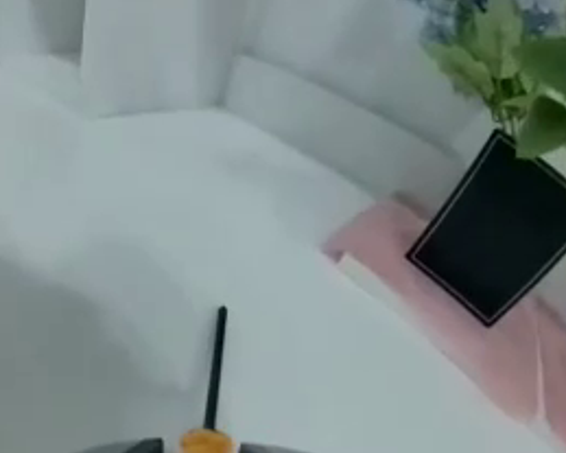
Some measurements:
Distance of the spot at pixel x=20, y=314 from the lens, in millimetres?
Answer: Somewhere near 123 millimetres.
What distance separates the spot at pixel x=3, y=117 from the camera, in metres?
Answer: 0.267 metres.
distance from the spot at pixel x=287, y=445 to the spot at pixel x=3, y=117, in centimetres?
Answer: I'd say 38.9 centimetres.
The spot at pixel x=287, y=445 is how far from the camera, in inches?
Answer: About 5.0 inches.
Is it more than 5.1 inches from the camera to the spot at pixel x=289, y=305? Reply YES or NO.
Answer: YES
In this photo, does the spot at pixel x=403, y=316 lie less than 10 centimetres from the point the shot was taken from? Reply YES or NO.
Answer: NO
